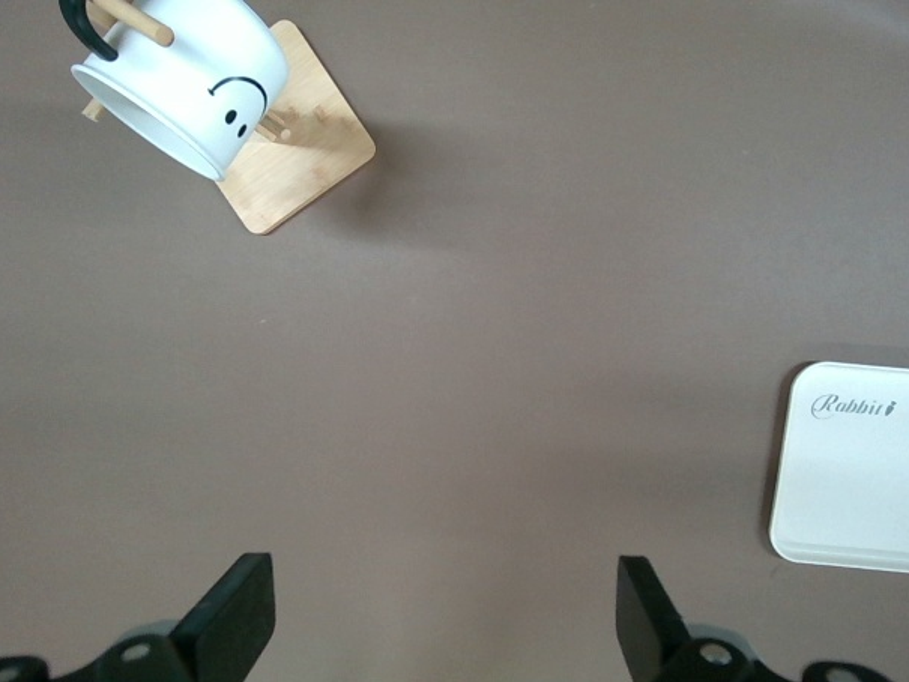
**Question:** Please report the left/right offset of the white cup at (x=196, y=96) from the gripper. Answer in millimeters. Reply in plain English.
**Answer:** To be in line with the white cup at (x=196, y=96), the fingertips should slide 153 mm left.

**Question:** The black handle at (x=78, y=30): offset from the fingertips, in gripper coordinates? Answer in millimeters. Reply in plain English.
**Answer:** Using the gripper's own axes, the move from the fingertips to the black handle at (x=78, y=30) is 198 mm left, 223 mm up and 154 mm forward.

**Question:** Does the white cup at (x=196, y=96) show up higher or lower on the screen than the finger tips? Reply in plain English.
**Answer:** The white cup at (x=196, y=96) is higher in the picture.

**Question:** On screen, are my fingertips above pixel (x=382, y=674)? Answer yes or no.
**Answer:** Yes.

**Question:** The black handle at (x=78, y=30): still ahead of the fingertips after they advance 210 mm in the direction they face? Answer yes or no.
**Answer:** No

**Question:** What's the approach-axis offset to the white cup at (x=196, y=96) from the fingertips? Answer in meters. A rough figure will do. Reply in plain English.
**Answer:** The white cup at (x=196, y=96) lies ahead of the gripper tips, along the gripper axis, by 0.18 m.

